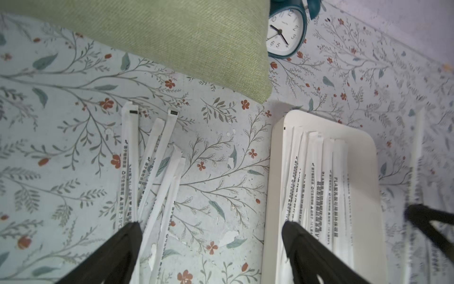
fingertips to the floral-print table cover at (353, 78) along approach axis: 12.5 inches
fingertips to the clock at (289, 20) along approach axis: 9.4 inches
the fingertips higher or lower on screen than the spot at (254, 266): higher
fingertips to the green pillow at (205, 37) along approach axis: 5.1 inches
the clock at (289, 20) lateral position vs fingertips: 4.5 inches right
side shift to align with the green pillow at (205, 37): 0.4 inches left
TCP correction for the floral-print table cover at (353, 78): 12.3 inches right, then 1.7 inches up
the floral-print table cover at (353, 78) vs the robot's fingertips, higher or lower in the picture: higher
